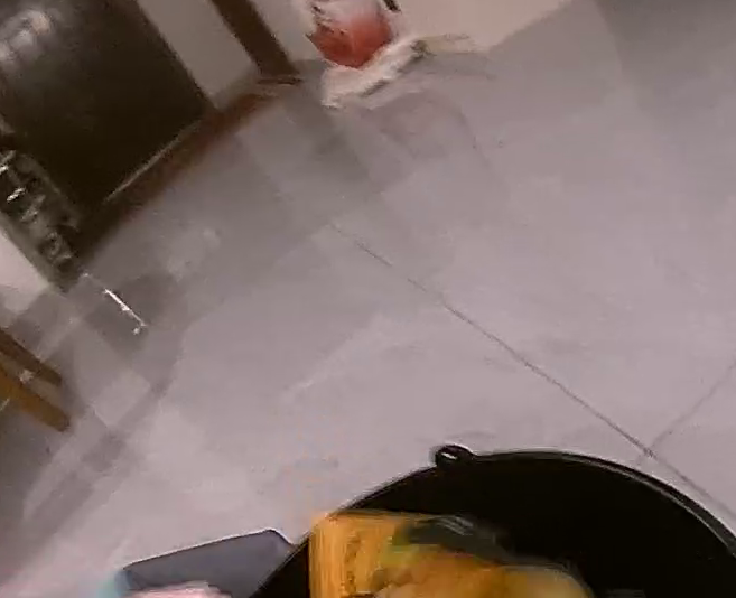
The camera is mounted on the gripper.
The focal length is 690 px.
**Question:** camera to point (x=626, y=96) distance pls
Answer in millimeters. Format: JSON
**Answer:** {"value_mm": 1265}

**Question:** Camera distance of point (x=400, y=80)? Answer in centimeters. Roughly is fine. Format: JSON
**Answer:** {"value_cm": 230}

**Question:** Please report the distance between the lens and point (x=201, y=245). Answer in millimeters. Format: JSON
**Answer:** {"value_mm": 2079}

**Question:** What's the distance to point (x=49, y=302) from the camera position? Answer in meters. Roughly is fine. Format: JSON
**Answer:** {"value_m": 2.97}

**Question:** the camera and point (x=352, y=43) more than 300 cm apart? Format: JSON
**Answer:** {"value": false}

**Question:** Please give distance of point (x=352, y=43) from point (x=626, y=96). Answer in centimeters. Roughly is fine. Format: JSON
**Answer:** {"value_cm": 139}

